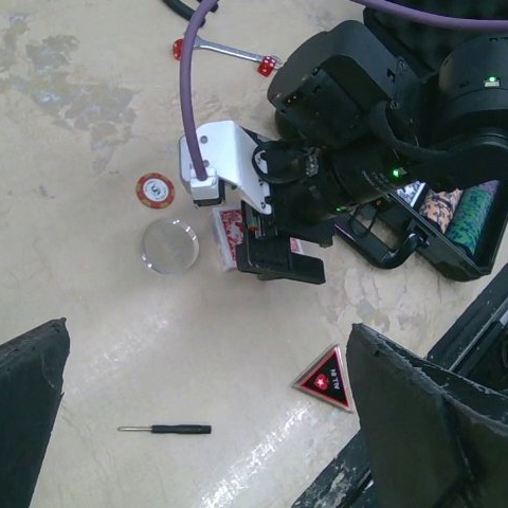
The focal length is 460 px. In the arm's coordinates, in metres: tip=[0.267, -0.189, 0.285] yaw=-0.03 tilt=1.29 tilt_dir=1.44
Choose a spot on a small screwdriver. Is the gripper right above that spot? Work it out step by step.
Small screwdriver: pixel (163, 429)
Going straight down, the gripper lands at: (114, 413)
Error right in the picture ≈ 0.042 m
Error up in the picture ≈ -0.012 m
Picture right, in the arm's axes = (cos(yaw), sin(yaw)) = (cos(-0.03), sin(-0.03)) = (1.000, -0.030)
Picture up, in the arm's axes = (-sin(yaw), cos(yaw)) = (0.030, 1.000)
Move = error right × picture right + error up × picture up = 0.042 × (1.000, -0.030) + (-0.012) × (0.030, 1.000) = (0.042, -0.013) m
Goal = tip + move = (0.267, -0.189) + (0.042, -0.013) = (0.309, -0.202) m
Length of the move = √(0.042² + (-0.013)²) = 0.044 m
Lined up (within 0.02 m)? 0.044 ≥ 0.02, so no
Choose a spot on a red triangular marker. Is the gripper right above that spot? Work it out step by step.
Red triangular marker: pixel (324, 378)
Going straight down, the gripper lands at: (114, 413)
Error right in the picture ≈ 0.203 m
Error up in the picture ≈ 0.041 m
Picture right, in the arm's axes = (cos(yaw), sin(yaw)) = (cos(-0.03), sin(-0.03)) = (1.000, -0.030)
Picture up, in the arm's axes = (-sin(yaw), cos(yaw)) = (0.030, 1.000)
Move = error right × picture right + error up × picture up = 0.203 × (1.000, -0.030) + 0.041 × (0.030, 1.000) = (0.204, 0.035) m
Goal = tip + move = (0.267, -0.189) + (0.204, 0.035) = (0.471, -0.154) m
Length of the move = √(0.204² + 0.035²) = 0.207 m
Lined up (within 0.02 m)? 0.207 ≥ 0.02, so no
